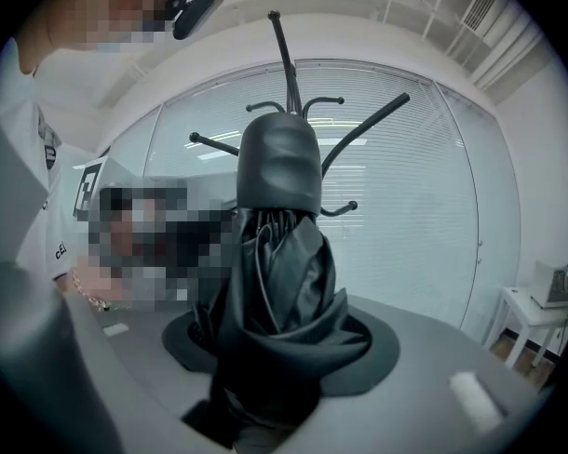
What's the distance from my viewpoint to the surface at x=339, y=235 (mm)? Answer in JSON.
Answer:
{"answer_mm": 583}
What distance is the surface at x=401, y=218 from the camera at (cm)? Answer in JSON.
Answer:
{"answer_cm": 52.9}
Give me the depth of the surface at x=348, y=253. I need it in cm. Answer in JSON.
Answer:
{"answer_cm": 57.7}
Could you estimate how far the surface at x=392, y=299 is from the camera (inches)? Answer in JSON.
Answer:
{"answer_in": 21.4}
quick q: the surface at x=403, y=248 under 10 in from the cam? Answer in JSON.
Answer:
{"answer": false}
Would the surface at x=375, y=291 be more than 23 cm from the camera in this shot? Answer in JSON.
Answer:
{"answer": true}
